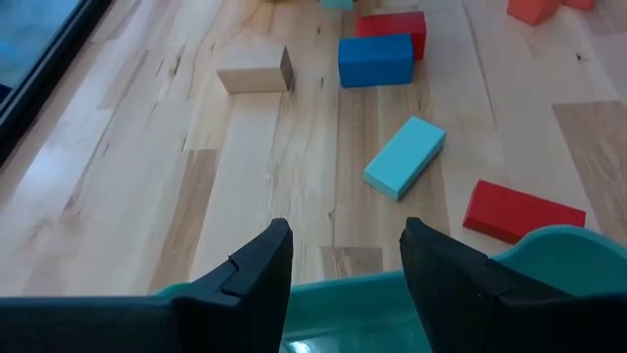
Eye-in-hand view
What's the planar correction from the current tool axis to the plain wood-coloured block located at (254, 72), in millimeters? 65 mm left, 49 mm up.
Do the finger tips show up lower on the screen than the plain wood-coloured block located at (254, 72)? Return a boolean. True.
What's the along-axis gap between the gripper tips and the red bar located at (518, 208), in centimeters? Approx. 7.6 cm.
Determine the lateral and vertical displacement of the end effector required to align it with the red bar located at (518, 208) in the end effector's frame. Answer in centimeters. 11.2 cm right, 2.6 cm down.
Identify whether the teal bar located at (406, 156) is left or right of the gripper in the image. Right.
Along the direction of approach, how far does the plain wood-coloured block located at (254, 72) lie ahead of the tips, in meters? Approx. 0.195 m.
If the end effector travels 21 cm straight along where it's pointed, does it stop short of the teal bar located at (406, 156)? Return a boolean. False
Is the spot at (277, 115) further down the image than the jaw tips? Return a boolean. False.
